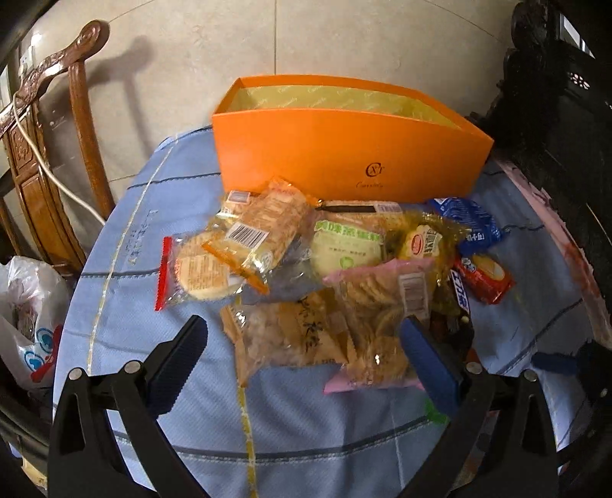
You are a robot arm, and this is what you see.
How do the pink-edged cracker bag at pixel (383, 307) and the orange box at pixel (344, 153) compare, which is closer to the camera? pink-edged cracker bag
Camera-to-blue tablecloth at pixel (148, 307) range, in centimeters? Just the number. 18.3
If I'm looking through this camera, how far away is the spot at pixel (367, 411), in centimeters? Just the number. 14.1
I'd like the distance from the camera to the spot at pixel (204, 391). (in centimeters) Just the number. 14.5
Work out how far the spot at pixel (363, 341) is from the camera's viewpoint. (in centimeters) Just the number. 14.0
Given the spot at pixel (317, 274) and the spot at pixel (159, 166), return the one closer to the camera. spot at pixel (317, 274)
Tell me the distance from the viewpoint to the spot at pixel (262, 135). (in centimeters) Just the number. 19.1
Length of the straight line joining the pink-edged cracker bag at pixel (383, 307) and the blue tablecloth at pixel (148, 307), in centimeters? Just the number. 19.9
